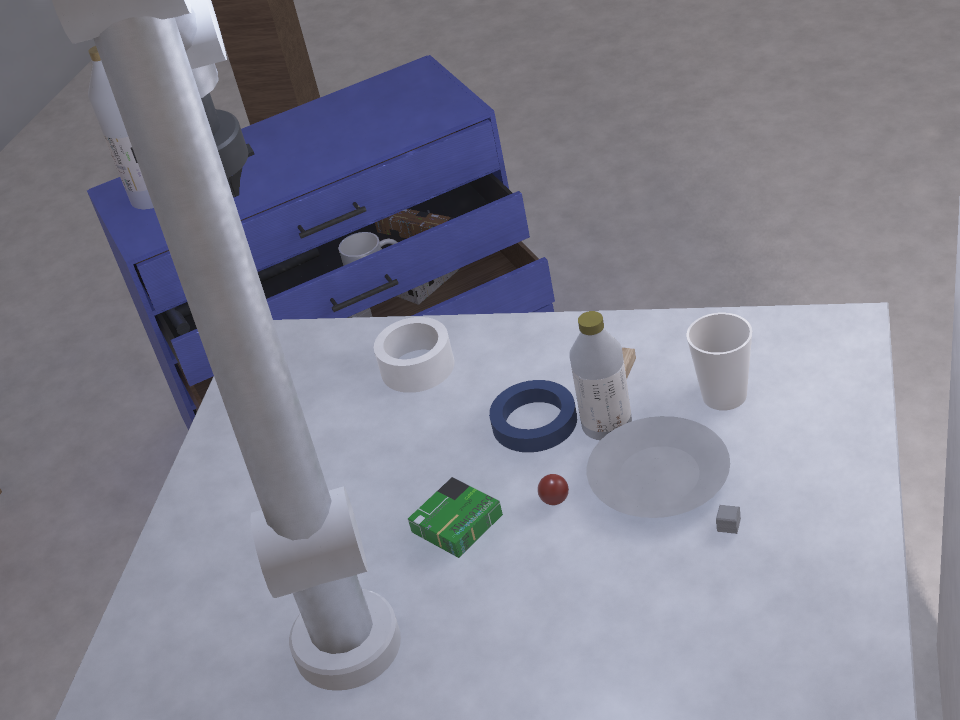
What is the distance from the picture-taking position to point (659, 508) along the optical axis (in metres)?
1.648

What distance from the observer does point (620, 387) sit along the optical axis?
1.722m

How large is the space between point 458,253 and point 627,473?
1.081 metres

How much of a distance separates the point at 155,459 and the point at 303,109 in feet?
2.676

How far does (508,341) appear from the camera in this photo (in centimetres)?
194.7

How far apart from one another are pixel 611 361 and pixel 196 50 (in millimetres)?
601

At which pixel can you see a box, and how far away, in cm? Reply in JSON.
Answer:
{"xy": [455, 517], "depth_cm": 167.2}

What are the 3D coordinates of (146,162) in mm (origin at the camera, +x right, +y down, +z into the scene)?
(-289, -171, 1224)

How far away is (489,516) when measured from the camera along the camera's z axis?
1676 millimetres

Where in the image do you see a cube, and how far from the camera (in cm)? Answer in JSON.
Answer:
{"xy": [728, 519], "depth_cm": 159.9}

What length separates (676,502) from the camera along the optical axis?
5.429 feet

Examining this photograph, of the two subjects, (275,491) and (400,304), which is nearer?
(275,491)

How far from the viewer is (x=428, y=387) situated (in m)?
1.898

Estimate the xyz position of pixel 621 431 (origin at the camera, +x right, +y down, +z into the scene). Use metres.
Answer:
(0.175, 0.088, 1.746)

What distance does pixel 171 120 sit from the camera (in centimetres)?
120.2

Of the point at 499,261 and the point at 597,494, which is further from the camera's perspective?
the point at 499,261

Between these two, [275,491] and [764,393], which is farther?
[764,393]

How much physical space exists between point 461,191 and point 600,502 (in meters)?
1.364

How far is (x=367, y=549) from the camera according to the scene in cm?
169.4
